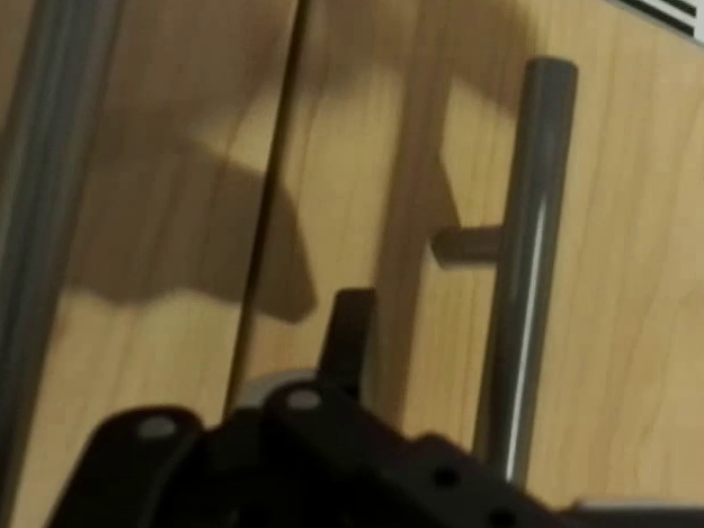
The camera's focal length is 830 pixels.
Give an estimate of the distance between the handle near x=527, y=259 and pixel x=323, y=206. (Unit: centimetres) 4.5 cm.
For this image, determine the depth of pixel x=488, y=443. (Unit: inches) 6.3 in.
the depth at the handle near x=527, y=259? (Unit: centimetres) 16.4 cm.
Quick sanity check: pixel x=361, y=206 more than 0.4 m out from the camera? No.
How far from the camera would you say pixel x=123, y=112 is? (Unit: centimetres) 15.9 cm.
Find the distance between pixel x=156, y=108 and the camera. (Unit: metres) 0.162 m.
